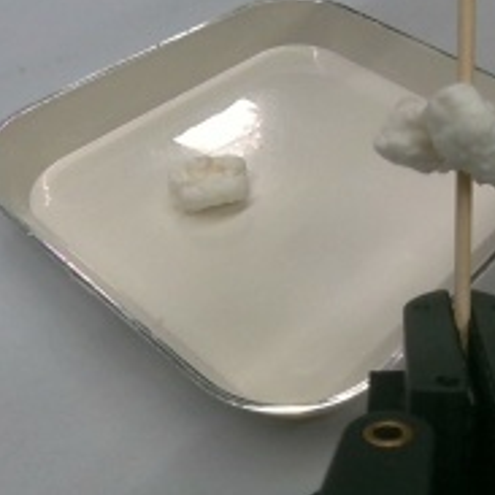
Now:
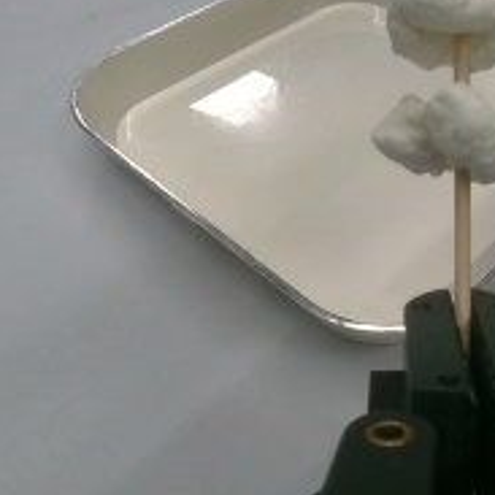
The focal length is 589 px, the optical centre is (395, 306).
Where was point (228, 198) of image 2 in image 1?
[146, 265]
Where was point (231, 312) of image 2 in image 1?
[140, 395]
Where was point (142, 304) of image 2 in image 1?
[41, 390]
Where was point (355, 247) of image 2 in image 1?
[282, 314]
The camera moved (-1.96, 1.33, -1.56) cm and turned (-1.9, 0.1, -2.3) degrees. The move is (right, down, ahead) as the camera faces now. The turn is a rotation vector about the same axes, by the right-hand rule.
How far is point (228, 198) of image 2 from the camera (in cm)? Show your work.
Match in image 1: (146, 265)
Lens distortion: small
Without the rotation = (146, 265) rotated by (1.9, -0.1, 2.3) degrees = (146, 235)
Parallax in x = 146 - 228 = -82 px
Pixels from centre = 146 - 395 = -249 px
Depth = (focal length * move right - pixels from centre * move ahead) / parallax = (589 * (-1.96) - (-249) * (-1.56)) / (-82) = (-1154.44 - 388.44) / (-82) = -1542.88 / (-82) = 18.8 cm
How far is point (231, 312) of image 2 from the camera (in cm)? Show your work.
Match in image 1: (140, 395)
Lens distortion: small
Without the rotation = (140, 395) rotated by (1.9, -0.1, 2.3) degrees = (137, 365)
Parallax in x = 137 - 231 = -94 px
Pixels from centre = 137 - 395 = -258 px
Depth = (focal length * move right - pixels from centre * move ahead) / parallax = (589 * (-1.96) - (-258) * (-1.56)) / (-94) = (-1154.44 - 402.48) / (-94) = -1556.92 / (-94) = 16.6 cm
